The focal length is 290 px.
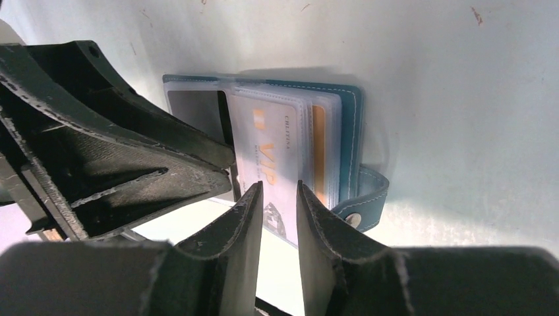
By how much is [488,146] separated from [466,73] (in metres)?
0.030

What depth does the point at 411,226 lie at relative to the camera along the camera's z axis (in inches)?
5.57

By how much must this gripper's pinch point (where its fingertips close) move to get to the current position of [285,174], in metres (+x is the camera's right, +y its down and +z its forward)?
(0.004, -0.008, 0.009)

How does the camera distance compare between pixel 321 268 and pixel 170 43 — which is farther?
pixel 170 43

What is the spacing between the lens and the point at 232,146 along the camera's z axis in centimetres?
18.5

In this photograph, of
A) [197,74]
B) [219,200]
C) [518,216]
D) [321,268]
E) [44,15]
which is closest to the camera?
[321,268]

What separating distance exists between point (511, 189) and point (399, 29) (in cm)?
7.6

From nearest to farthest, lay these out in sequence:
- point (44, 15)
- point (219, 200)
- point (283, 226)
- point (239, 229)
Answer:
point (239, 229)
point (283, 226)
point (219, 200)
point (44, 15)

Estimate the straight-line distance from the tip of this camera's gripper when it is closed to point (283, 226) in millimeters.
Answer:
38

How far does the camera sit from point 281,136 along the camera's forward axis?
15.0 centimetres

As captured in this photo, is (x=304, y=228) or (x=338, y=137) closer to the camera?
(x=304, y=228)

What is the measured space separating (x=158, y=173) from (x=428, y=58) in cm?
14.0

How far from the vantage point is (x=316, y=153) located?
143mm

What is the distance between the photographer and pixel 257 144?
16.5 centimetres

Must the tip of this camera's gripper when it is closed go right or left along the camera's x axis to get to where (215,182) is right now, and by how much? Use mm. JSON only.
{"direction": "left", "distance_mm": 36}

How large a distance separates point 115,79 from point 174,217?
18.0cm

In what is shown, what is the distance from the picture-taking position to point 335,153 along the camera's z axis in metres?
0.140

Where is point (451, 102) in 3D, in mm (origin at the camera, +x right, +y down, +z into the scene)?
(67, -22, 111)

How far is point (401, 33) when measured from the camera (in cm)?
11.3

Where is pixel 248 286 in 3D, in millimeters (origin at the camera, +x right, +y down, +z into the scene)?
(-10, 38, 85)

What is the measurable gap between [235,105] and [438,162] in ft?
0.358

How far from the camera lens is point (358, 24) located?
0.122 m

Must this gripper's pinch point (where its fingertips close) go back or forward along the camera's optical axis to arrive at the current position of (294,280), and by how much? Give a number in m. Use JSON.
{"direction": "forward", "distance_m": 0.071}

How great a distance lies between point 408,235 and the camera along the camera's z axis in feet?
0.474

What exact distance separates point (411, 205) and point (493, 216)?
3.3 centimetres

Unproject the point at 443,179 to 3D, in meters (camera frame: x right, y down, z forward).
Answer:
(0.071, 0.009, 0.123)

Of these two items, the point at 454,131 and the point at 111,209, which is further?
the point at 111,209
